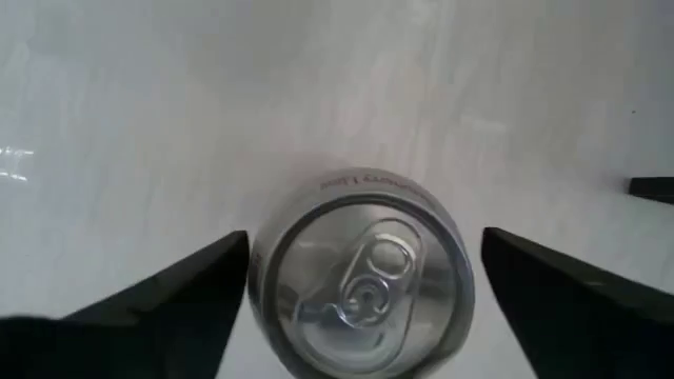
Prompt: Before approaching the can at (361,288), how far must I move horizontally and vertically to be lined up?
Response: Centering the claw on the can at (361,288) means moving it 0.4 centimeters left and 0.2 centimeters down.

